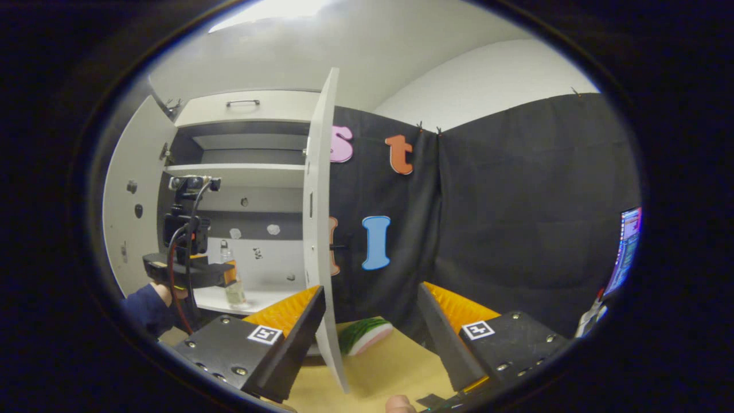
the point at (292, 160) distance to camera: 70.2 centimeters
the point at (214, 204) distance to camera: 56.6 centimeters
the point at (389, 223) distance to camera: 95.2 centimeters
